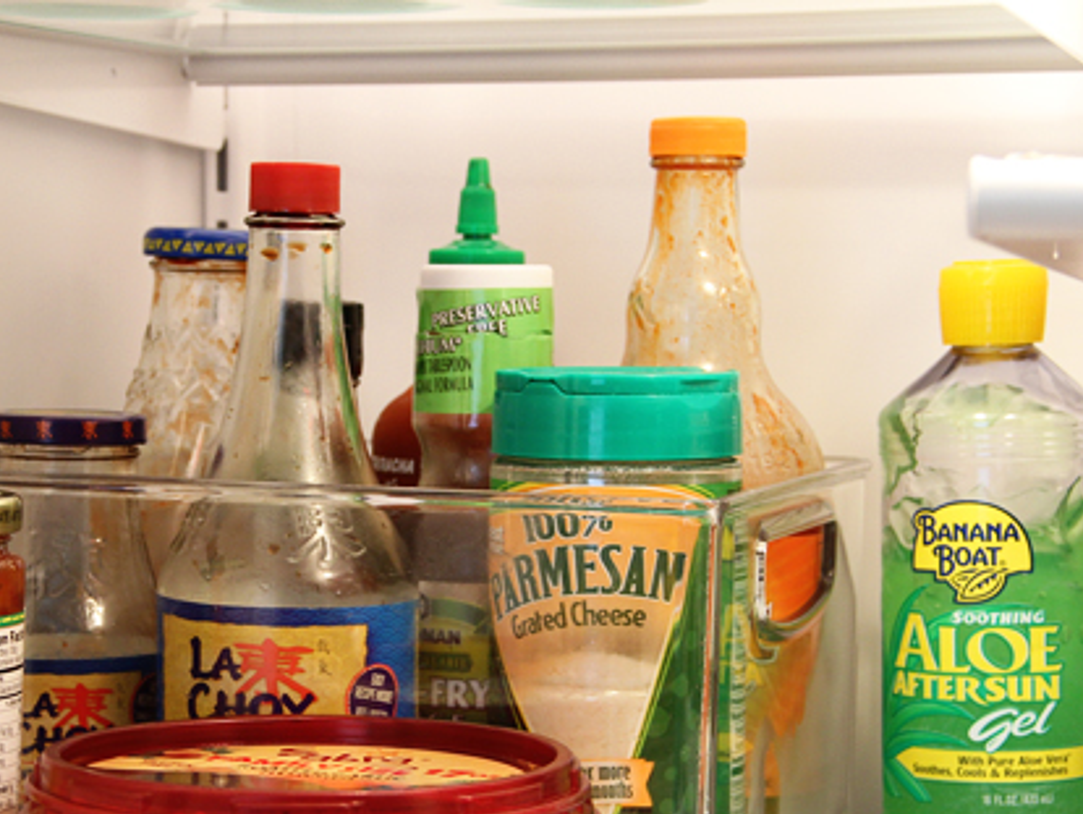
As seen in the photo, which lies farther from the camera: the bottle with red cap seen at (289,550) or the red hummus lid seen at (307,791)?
the bottle with red cap
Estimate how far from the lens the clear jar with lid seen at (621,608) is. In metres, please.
approx. 0.79 m
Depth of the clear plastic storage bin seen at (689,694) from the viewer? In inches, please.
approx. 31 in
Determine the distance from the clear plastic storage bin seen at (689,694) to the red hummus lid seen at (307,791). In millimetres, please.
approx. 134 mm
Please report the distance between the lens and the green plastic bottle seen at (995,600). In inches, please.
approx. 34 in
